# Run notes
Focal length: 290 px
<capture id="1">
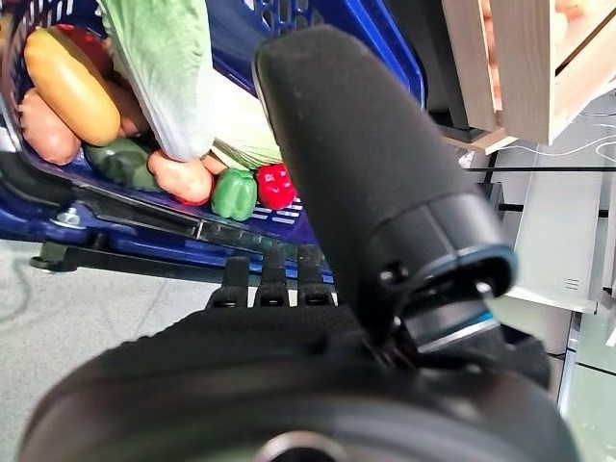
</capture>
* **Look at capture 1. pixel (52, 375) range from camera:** 16.0 inches
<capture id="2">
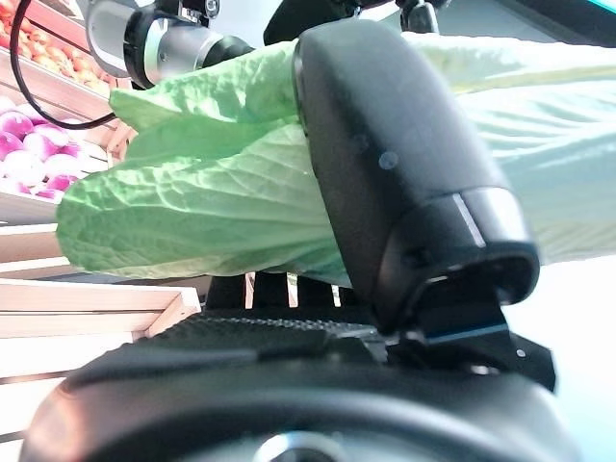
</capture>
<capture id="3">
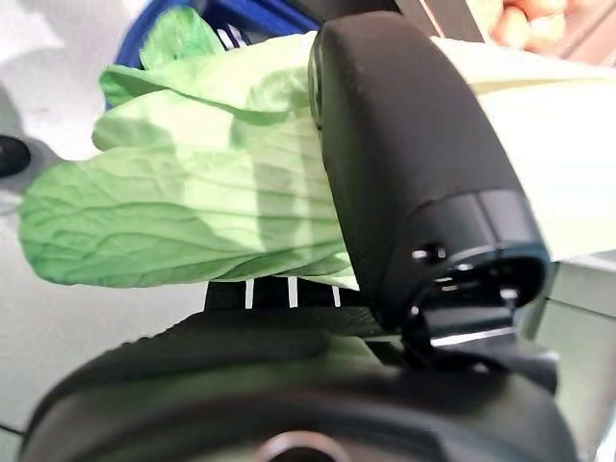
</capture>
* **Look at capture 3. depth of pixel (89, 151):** 20.6 inches
